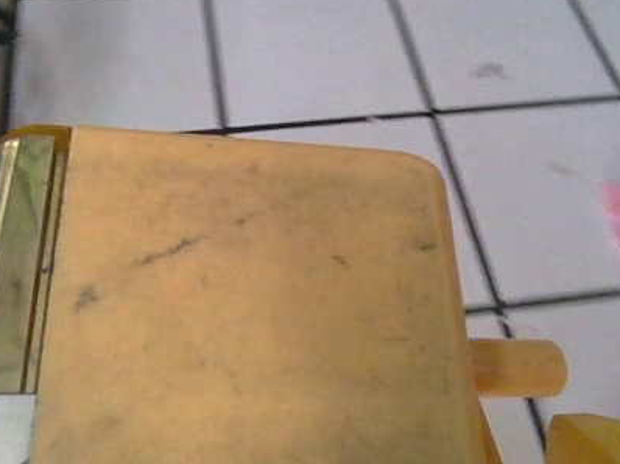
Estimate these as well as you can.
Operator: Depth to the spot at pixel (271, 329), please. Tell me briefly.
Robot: Around 7.3 cm.
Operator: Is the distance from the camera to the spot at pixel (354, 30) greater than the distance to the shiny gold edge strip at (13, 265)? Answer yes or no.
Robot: Yes
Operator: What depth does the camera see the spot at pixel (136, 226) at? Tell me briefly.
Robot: Estimated at 7.4 cm.
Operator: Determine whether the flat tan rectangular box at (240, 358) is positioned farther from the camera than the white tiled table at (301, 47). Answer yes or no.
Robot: No
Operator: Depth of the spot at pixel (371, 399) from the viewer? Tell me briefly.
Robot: I'd say 7.3 cm.
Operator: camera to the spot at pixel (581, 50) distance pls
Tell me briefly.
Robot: 33.1 cm from the camera.
